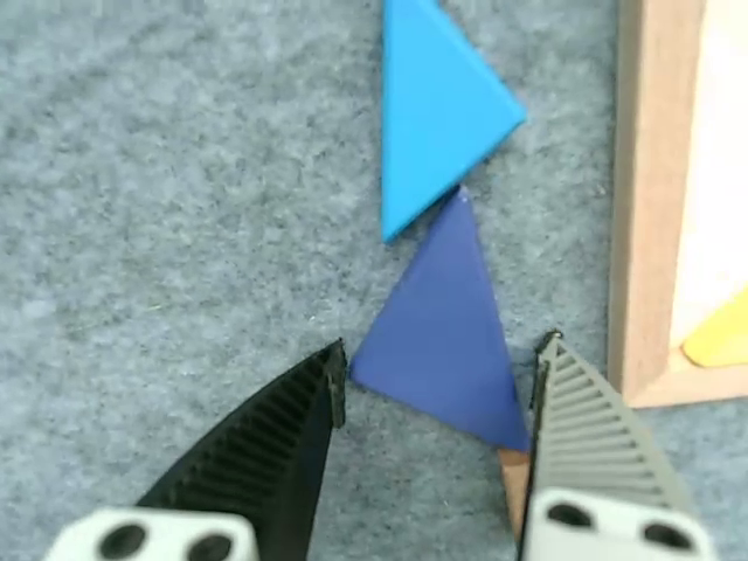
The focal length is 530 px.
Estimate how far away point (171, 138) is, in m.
0.102
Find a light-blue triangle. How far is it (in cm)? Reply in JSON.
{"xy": [448, 110], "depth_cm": 8.7}
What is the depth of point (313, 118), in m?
0.100
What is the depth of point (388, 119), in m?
0.090
